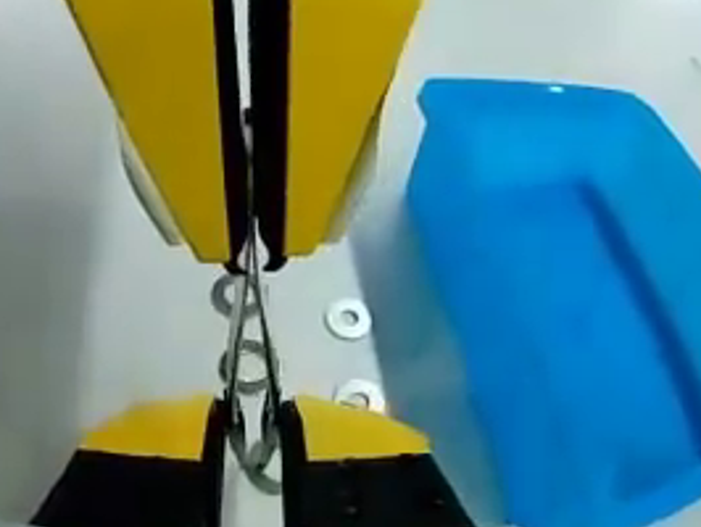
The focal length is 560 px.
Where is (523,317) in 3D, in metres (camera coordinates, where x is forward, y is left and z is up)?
(0.151, -0.048, -0.016)

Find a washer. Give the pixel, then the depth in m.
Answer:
[349, 320], 0.193 m

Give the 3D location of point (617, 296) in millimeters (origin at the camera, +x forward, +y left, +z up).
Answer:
(221, -115, -19)

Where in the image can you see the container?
(599, 299)

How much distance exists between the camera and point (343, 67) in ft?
0.197

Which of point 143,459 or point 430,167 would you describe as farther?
point 430,167

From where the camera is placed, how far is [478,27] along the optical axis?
14.00 inches

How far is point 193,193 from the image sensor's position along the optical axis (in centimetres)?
5.9

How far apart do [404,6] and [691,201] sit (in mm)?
203

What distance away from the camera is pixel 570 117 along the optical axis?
0.231 m

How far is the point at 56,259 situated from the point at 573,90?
219 mm

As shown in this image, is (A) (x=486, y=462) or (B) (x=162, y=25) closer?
(B) (x=162, y=25)

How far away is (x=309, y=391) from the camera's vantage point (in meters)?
0.174

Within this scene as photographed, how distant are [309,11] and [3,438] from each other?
151 millimetres

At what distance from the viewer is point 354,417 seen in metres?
0.107

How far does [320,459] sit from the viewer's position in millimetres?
90

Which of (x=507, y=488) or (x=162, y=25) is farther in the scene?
(x=507, y=488)

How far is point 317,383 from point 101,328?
72 mm

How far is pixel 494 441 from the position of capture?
168 millimetres
